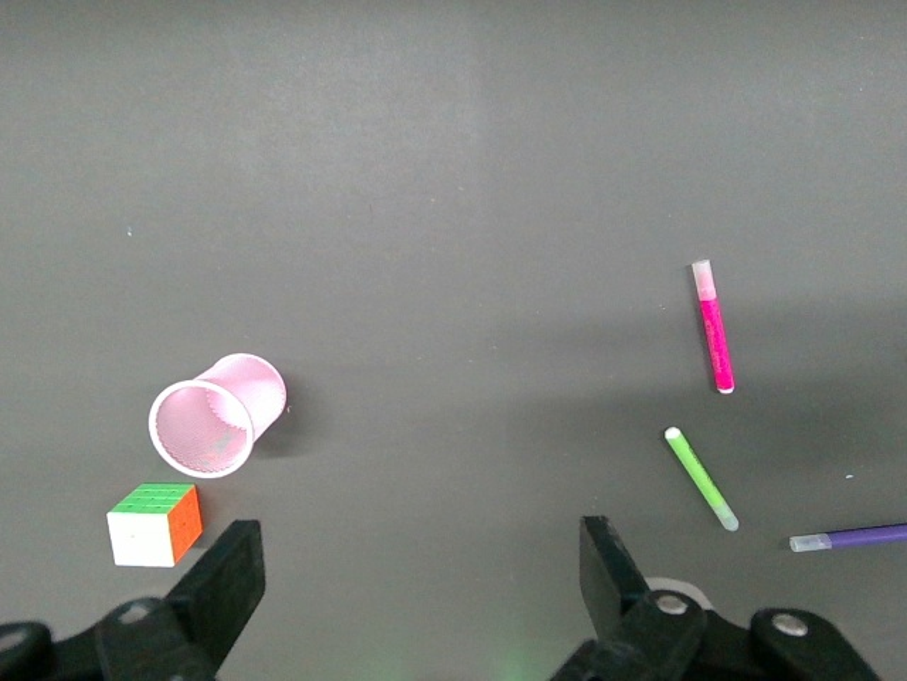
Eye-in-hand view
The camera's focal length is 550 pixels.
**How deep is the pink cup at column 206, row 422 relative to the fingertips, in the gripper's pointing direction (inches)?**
14.5 inches ahead.

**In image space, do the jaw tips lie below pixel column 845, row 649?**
No.

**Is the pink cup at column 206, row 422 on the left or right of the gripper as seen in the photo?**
It's left for the pink cup at column 206, row 422.

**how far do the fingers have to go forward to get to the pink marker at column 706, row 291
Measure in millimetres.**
The pink marker at column 706, row 291 is 350 millimetres ahead.

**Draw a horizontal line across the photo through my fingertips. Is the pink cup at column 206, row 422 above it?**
Yes.

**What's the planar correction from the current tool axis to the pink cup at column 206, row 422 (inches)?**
The in-plane displacement from the gripper axis to the pink cup at column 206, row 422 amounts to 9.3 inches to the left and 1.7 inches down.

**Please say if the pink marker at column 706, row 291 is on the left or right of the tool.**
Should be right.

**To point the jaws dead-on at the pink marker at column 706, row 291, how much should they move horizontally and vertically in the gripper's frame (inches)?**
It's 9.4 inches to the right and 3.3 inches up.

